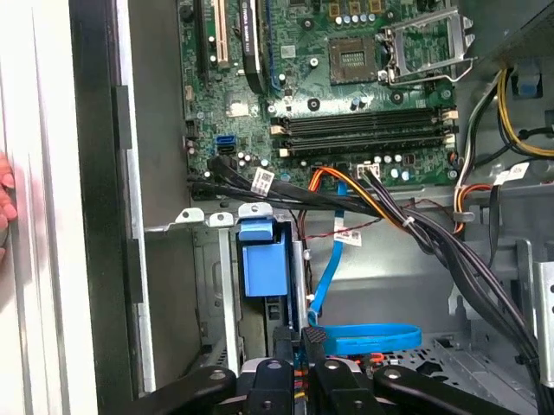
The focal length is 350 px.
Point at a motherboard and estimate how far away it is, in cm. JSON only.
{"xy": [293, 91], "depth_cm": 31.4}
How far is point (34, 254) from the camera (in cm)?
35.0
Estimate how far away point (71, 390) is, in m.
0.35
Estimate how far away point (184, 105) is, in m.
0.32
